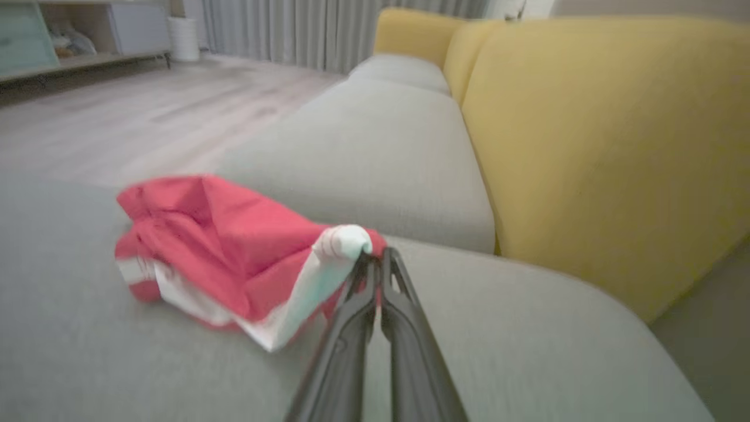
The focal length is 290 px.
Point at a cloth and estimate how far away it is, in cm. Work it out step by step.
Position in the image: (220, 252)
Edge pixels: (214, 327), (260, 194)
Size in the image = √((260 - 214)² + (327 - 194)²) = 141 px
Physical size ≈ 11.2 cm
Distance = focal length × physical size / size in the image = 290 × 11.2 / 141 = 23.0 cm
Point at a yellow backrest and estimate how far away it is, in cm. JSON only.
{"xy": [605, 109], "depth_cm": 38.0}
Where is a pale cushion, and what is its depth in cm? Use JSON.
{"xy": [555, 356], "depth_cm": 26.1}
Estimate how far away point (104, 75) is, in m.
2.03
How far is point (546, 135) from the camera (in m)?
0.50
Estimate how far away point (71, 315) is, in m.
0.21
